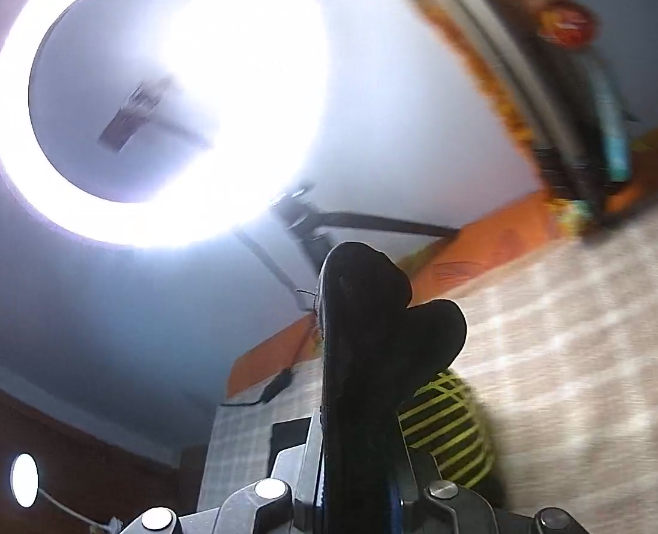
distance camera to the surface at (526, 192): 33 centimeters
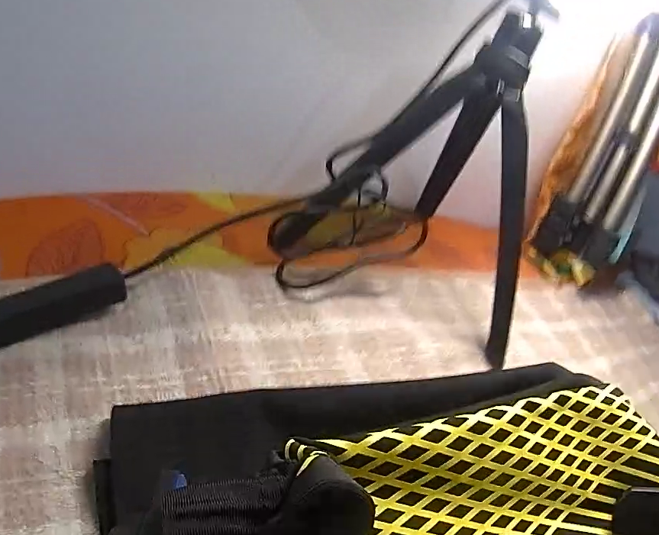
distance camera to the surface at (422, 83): 31 centimeters
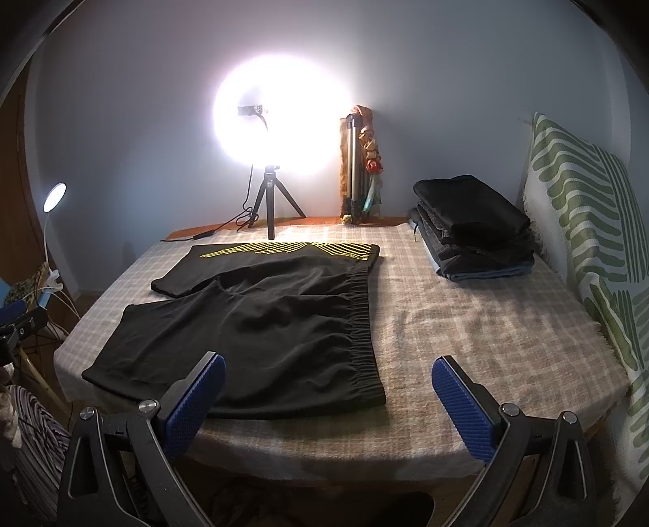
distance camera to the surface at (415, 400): 25 centimeters
